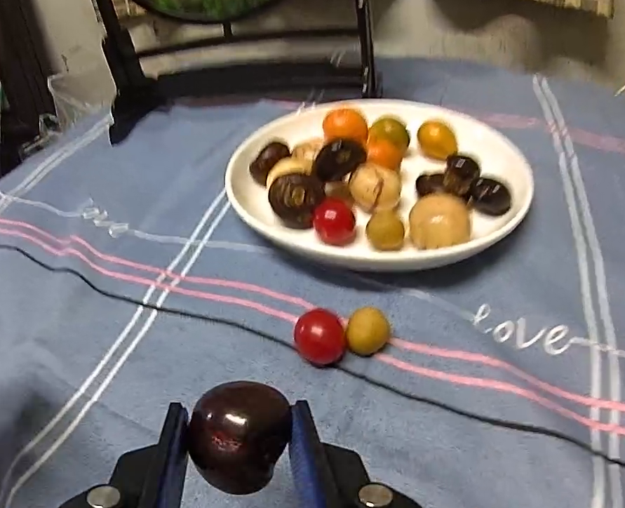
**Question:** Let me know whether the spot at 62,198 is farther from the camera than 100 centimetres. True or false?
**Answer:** False.

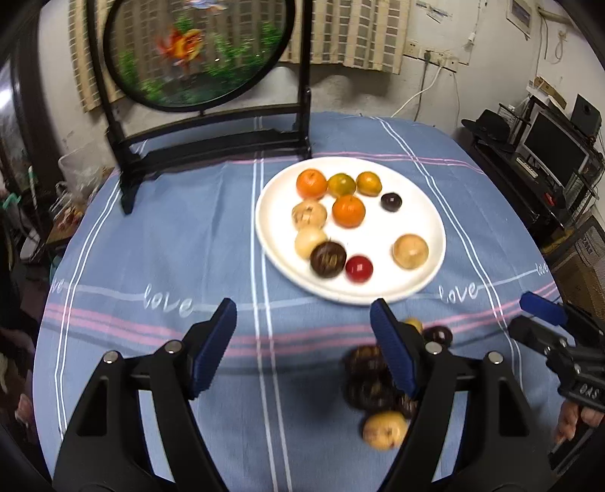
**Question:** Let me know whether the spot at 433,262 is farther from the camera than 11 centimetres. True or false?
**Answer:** True.

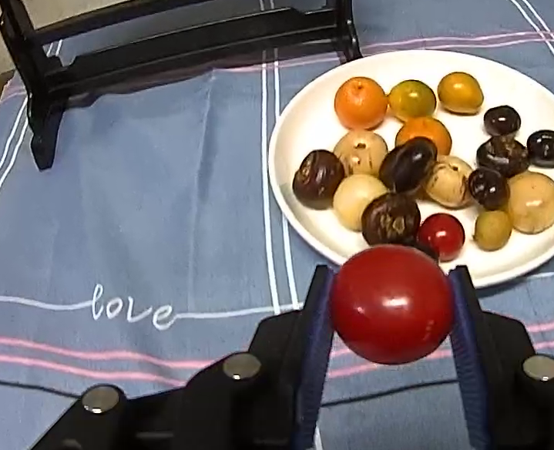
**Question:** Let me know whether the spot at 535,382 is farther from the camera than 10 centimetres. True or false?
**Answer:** False.

